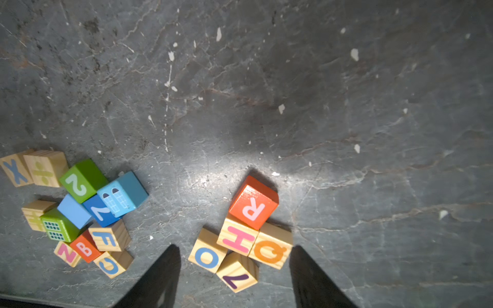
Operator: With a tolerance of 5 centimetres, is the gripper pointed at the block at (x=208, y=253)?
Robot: No.
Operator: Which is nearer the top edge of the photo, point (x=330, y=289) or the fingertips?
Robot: The fingertips.
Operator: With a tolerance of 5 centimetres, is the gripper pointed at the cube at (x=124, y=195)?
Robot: No.
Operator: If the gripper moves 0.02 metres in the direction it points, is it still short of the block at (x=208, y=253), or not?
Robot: Yes.
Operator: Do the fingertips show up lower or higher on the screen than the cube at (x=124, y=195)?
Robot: Lower.
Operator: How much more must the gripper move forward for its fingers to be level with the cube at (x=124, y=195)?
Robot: 55 millimetres.
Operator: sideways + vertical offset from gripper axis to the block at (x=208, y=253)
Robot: Left: 29 millimetres, down: 64 millimetres.
